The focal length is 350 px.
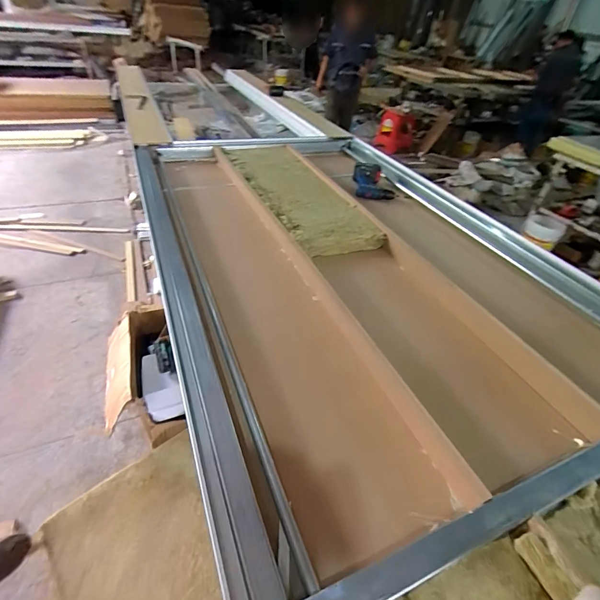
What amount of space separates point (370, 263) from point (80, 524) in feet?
4.192

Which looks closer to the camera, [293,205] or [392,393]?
[392,393]

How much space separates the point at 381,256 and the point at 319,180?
0.575 metres

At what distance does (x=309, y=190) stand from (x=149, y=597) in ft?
4.857

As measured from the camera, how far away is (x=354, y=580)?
426 mm

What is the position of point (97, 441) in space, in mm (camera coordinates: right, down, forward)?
(-878, 612, 1538)

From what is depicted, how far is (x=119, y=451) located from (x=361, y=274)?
1283 mm

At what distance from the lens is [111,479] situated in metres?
1.206

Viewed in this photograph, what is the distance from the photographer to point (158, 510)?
3.833 feet

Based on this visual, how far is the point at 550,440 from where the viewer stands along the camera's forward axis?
67.5cm

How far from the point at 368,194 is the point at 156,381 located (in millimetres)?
1081

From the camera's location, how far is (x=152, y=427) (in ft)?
4.058

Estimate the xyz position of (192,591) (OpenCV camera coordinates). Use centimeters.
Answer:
(-32.9, 89.6, 109.1)

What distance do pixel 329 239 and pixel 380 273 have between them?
7.37 inches

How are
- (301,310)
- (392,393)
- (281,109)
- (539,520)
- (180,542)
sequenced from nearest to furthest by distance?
(539,520)
(392,393)
(301,310)
(180,542)
(281,109)

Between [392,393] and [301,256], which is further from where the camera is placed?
[301,256]

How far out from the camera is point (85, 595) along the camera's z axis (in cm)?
109.7

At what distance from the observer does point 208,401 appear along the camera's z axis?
0.645 meters

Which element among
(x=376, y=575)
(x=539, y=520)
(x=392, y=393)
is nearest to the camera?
(x=376, y=575)

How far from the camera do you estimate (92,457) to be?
4.909ft

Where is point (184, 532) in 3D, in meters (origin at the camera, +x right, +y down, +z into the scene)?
(-0.375, 0.756, 1.154)

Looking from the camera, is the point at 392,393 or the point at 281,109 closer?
the point at 392,393

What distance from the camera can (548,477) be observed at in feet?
1.790
